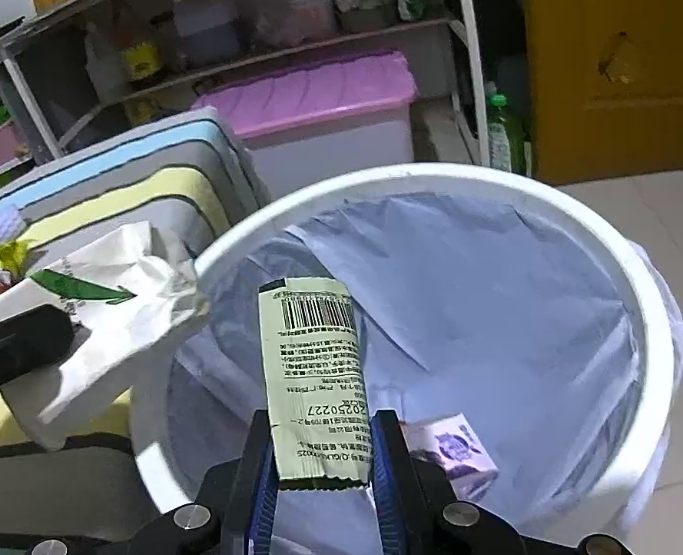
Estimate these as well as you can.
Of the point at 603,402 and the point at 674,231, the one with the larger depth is the point at 674,231.
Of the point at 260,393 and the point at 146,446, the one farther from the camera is the point at 260,393.
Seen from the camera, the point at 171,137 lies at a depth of 0.39 meters.
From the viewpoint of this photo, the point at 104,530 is 0.14 meters away.
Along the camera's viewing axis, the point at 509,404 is 0.25 meters out.
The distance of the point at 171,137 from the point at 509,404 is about 0.35 meters.
